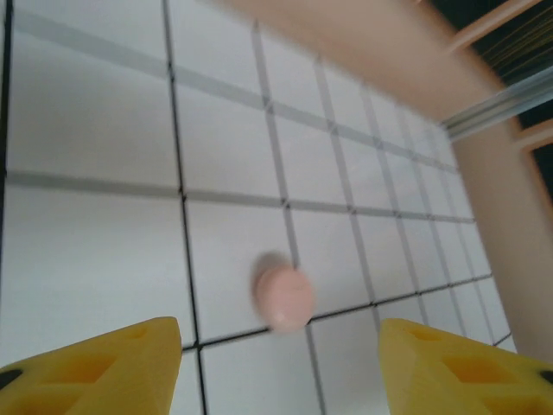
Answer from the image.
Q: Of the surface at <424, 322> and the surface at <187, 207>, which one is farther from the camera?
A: The surface at <424, 322>
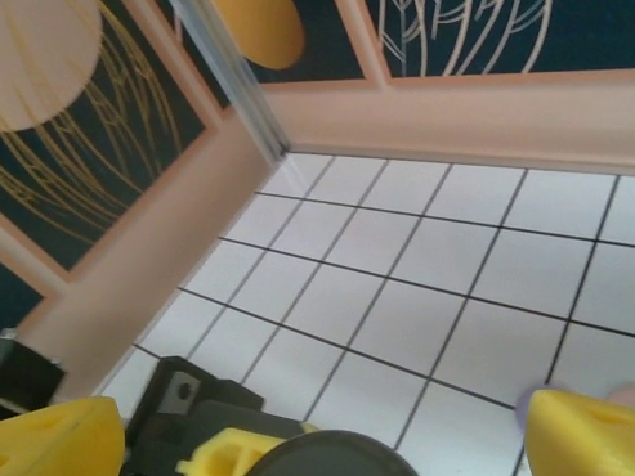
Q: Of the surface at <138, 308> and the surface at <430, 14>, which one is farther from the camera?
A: The surface at <138, 308>
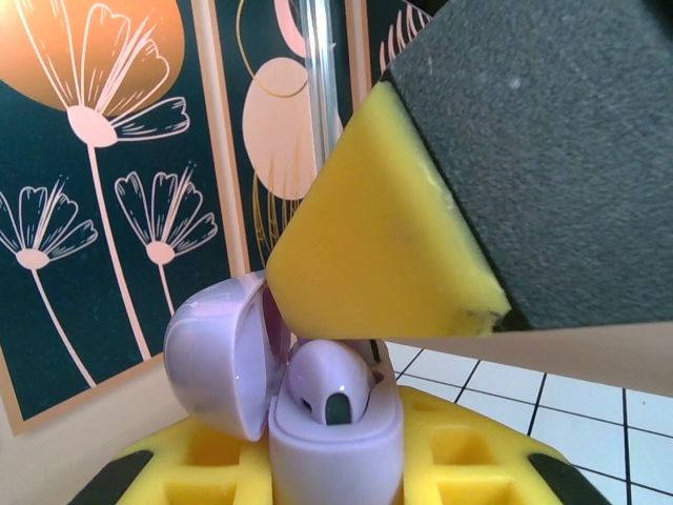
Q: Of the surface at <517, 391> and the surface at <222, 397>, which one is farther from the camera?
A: The surface at <517, 391>
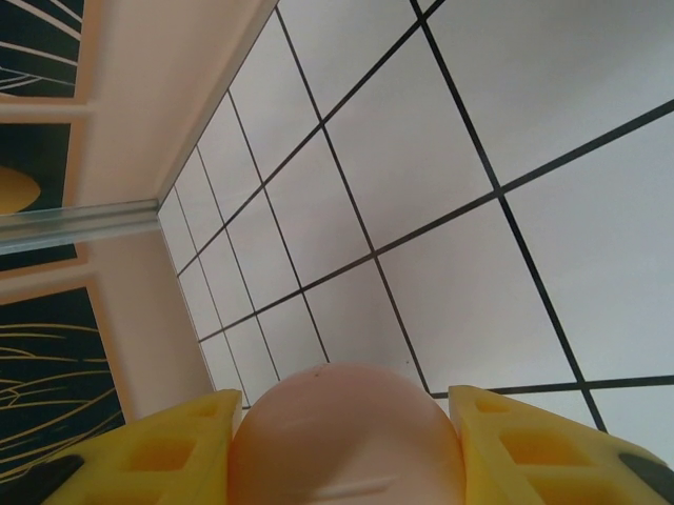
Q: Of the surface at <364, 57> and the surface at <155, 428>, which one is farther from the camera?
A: The surface at <364, 57>
